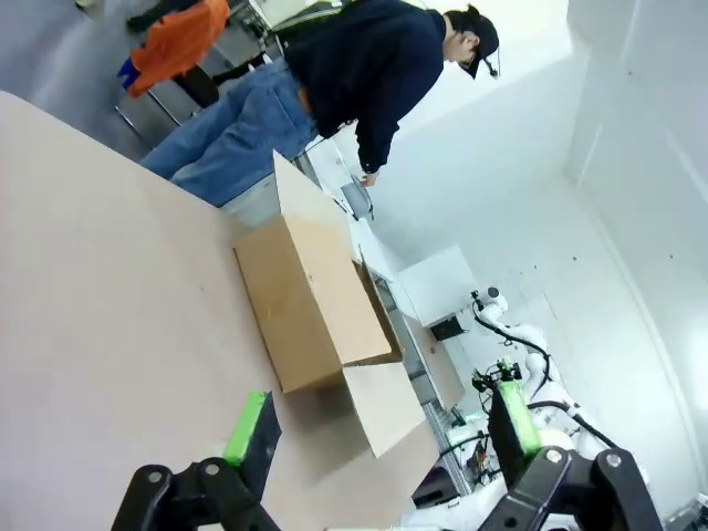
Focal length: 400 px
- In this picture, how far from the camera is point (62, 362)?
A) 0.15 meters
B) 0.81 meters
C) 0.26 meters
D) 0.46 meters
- C
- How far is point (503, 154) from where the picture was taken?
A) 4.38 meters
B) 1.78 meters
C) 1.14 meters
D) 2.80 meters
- D
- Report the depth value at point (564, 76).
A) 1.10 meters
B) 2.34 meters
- B
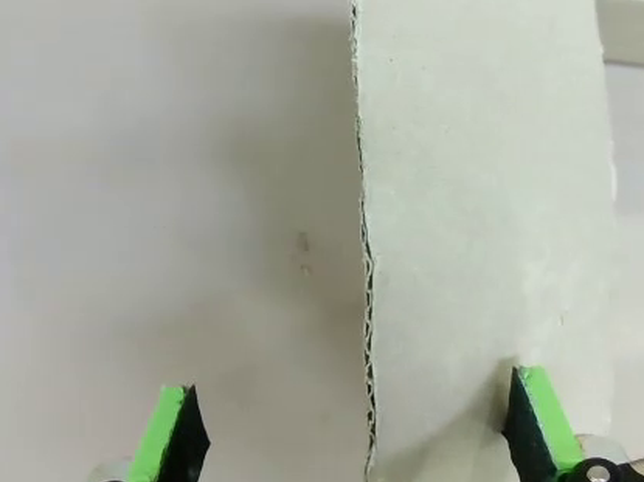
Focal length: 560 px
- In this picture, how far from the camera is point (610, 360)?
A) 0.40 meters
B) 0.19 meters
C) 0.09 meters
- B
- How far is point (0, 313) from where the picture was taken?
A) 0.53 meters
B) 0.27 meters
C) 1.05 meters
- B
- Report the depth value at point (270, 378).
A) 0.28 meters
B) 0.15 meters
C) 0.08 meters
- A
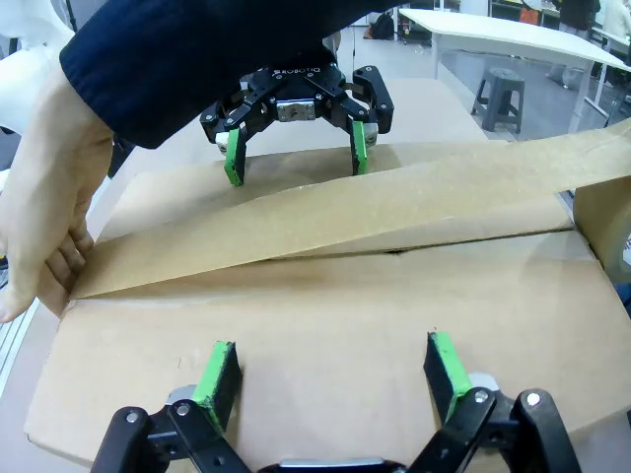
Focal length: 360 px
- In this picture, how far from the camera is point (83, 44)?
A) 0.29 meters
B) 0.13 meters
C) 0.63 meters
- B
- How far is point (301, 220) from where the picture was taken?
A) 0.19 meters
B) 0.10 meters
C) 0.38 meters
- A
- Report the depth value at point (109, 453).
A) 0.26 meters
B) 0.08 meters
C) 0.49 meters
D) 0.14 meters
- B
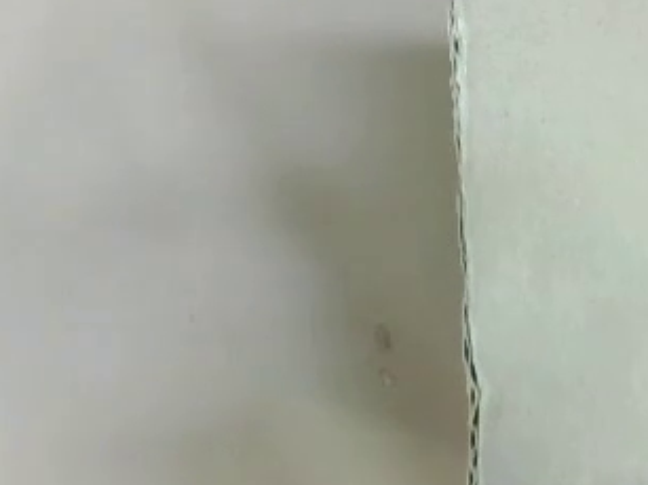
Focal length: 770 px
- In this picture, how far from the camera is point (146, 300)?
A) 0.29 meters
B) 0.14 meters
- A
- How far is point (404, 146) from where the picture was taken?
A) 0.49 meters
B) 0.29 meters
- B
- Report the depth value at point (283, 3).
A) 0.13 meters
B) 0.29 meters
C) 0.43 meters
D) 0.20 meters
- B
